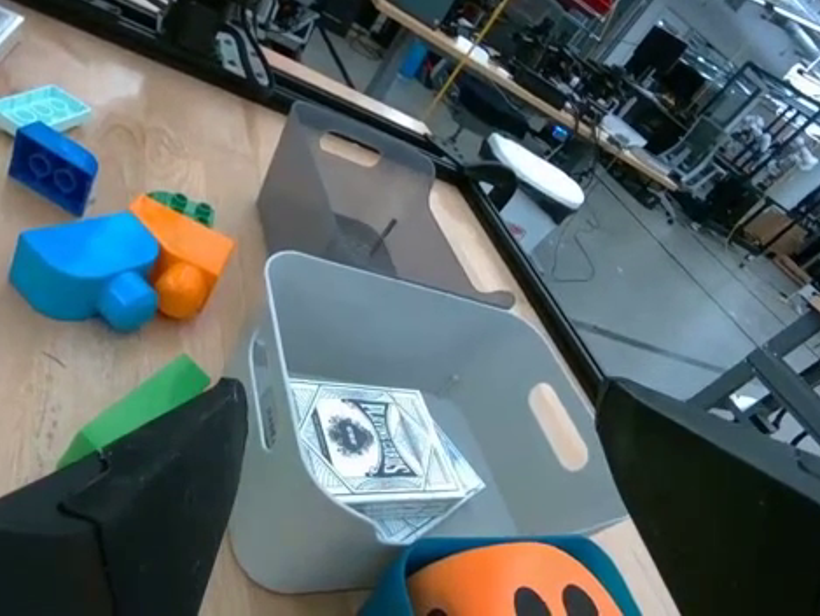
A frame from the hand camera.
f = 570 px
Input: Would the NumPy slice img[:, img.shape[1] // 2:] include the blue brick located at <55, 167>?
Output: no
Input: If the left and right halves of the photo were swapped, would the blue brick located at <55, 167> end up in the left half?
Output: no
